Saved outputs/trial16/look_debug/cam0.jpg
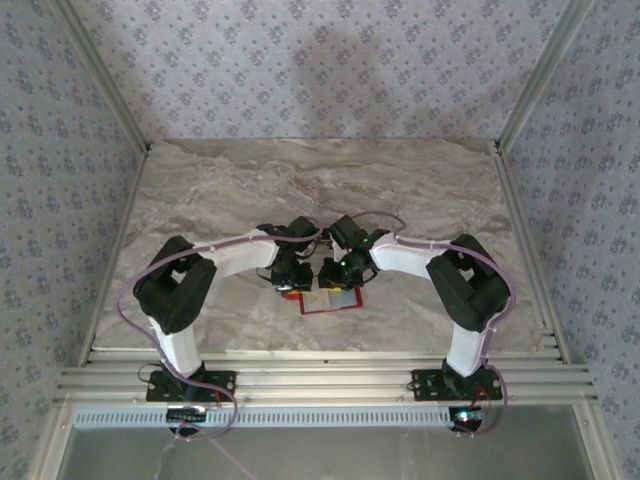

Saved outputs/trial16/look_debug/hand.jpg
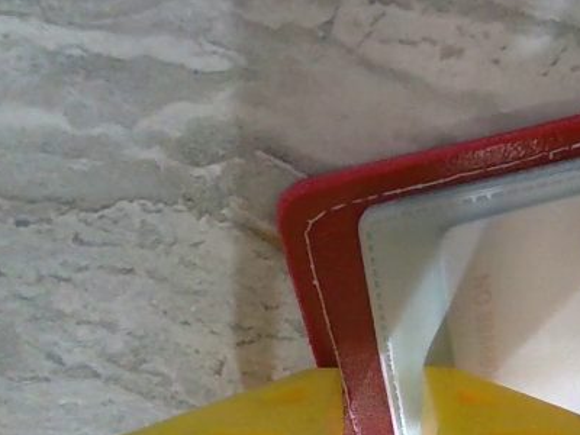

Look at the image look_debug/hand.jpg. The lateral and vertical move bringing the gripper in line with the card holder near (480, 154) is 14 millimetres right and 42 millimetres up.
